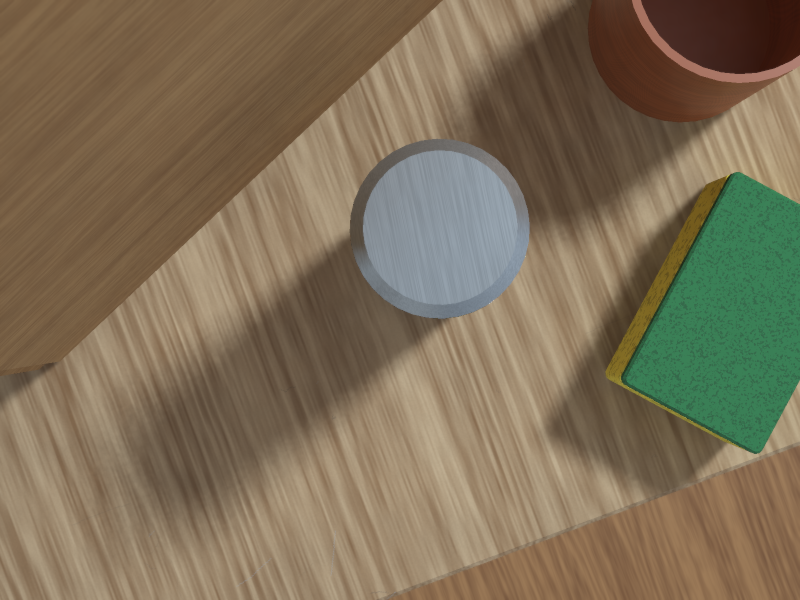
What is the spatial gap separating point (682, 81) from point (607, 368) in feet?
0.402

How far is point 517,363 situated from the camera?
455 millimetres

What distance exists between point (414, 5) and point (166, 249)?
0.135 metres

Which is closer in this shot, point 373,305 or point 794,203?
point 794,203

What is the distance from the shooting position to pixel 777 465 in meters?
1.154

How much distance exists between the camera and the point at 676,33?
0.452 m

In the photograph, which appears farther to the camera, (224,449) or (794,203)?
(224,449)

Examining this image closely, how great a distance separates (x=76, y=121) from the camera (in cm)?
24.8

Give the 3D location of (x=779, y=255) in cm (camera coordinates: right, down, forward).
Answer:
(14.3, -1.7, 41.7)

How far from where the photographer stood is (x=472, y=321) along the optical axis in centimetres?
45.5

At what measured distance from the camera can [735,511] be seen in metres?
1.154

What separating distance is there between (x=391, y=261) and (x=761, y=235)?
0.554 feet

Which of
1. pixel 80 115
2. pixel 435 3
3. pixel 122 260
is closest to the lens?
pixel 80 115

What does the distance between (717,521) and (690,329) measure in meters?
0.801

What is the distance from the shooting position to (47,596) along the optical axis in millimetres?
454

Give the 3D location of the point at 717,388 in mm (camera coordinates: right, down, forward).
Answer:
(120, 33, 416)

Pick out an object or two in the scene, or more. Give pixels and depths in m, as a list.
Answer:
- can [439, 228]: 0.321 m

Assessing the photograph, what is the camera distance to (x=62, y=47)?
0.692ft
